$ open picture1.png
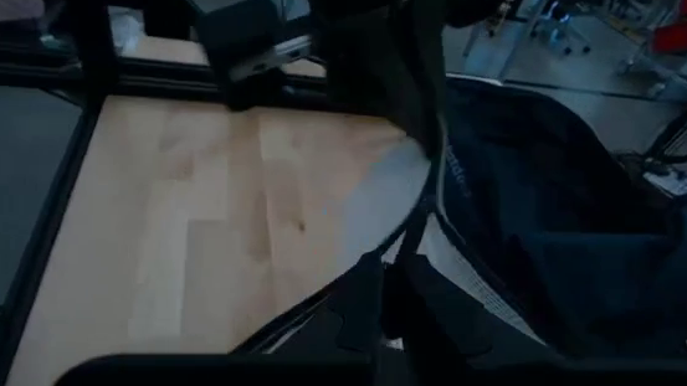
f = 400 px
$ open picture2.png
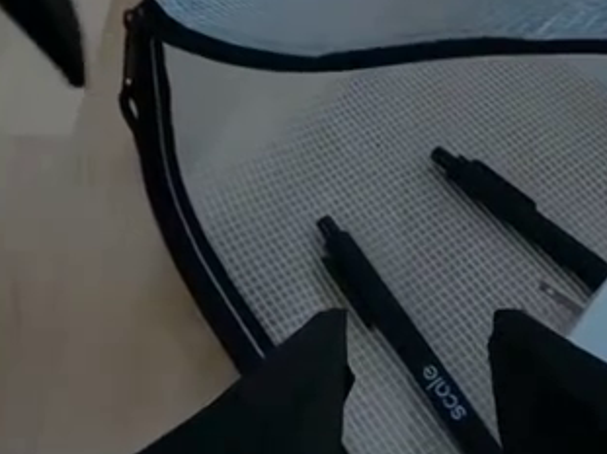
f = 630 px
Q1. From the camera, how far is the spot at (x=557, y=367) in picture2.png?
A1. Looks like 3.1 in.

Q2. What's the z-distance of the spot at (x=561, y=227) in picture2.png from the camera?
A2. I'd estimate 9.1 in.

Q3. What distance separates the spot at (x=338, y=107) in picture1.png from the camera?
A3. About 25.3 in from the camera.

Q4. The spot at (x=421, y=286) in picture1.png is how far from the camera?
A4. Depth: 3.2 in.

